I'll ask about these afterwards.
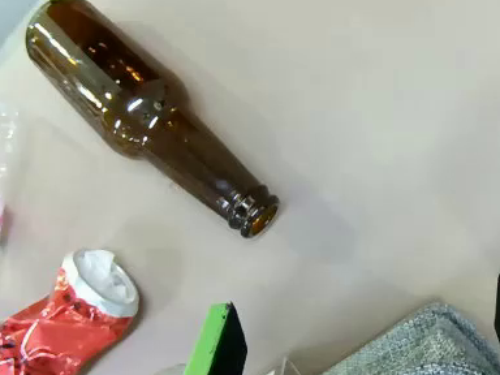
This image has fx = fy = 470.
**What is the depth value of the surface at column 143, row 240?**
274 millimetres

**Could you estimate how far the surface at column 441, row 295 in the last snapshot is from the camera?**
215 millimetres

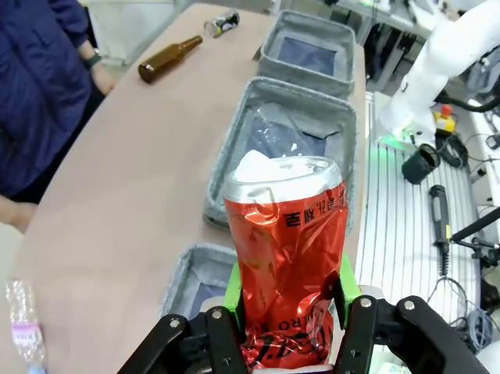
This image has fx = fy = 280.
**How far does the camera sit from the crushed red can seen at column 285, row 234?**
103 millimetres

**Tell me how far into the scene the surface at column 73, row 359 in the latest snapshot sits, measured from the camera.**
333 millimetres

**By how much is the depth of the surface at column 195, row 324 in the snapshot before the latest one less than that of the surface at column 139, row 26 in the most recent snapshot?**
1601 millimetres

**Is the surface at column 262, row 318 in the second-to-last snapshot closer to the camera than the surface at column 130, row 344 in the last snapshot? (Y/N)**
Y

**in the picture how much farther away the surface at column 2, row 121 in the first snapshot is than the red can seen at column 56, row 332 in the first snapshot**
55 millimetres

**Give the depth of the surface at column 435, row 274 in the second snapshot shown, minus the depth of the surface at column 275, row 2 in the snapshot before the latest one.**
371 millimetres

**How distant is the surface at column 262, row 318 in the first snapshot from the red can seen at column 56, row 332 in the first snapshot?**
117 millimetres

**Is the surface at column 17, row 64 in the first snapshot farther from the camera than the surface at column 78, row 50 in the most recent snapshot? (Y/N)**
N

